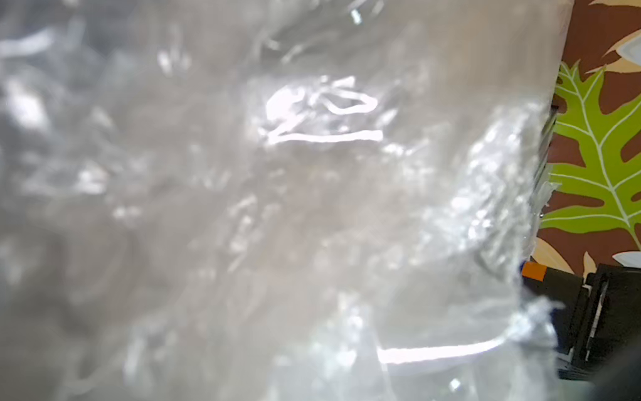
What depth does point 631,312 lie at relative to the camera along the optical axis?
1.181ft

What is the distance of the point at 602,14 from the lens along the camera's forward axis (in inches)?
22.27

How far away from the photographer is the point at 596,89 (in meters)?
0.60

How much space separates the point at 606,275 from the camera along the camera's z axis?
39.2 cm

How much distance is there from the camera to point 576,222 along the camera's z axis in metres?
0.68

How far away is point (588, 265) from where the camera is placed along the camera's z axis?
696 millimetres

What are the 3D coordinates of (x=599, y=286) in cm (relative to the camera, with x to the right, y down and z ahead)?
(20.7, 6.2, 38.5)

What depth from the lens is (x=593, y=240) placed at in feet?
2.22

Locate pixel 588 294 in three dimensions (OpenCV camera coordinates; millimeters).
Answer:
(199, 67, 384)

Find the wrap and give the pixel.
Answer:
(212, 151)

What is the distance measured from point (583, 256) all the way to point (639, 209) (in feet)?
0.30

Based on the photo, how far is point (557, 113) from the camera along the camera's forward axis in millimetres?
629
